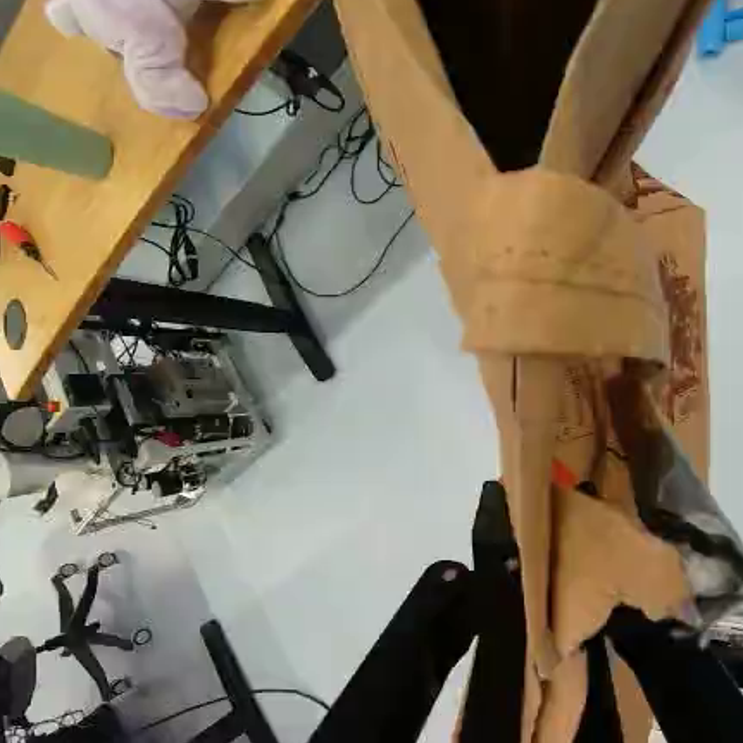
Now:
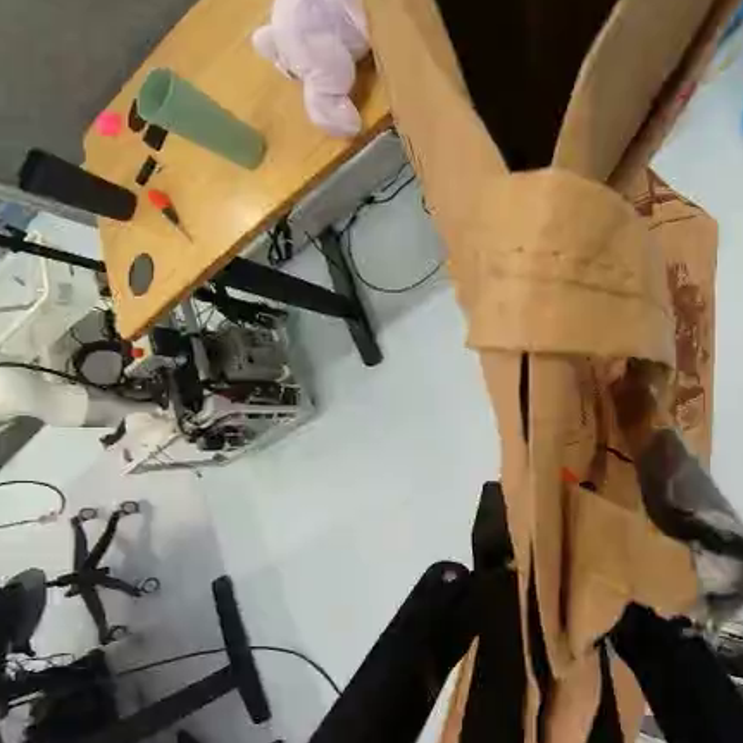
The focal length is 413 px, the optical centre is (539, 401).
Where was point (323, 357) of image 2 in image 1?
[272, 379]
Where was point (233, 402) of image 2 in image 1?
[173, 445]
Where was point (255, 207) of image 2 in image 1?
[117, 224]
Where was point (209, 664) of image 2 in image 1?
[215, 712]
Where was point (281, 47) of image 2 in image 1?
[83, 18]
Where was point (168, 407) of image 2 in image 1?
[101, 461]
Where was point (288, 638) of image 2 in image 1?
[289, 678]
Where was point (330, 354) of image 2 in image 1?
[278, 374]
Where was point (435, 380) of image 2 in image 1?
[395, 388]
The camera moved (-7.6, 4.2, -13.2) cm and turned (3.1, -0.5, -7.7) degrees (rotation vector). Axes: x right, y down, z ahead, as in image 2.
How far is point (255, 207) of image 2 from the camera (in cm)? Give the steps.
In image 1: (117, 224)
Lens distortion: too large to triangulate
Depth by eye ≈ 75.9 cm
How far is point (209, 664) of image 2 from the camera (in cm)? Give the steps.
In image 1: (215, 712)
Lens distortion: too large to triangulate
Depth by eye ≈ 175.2 cm
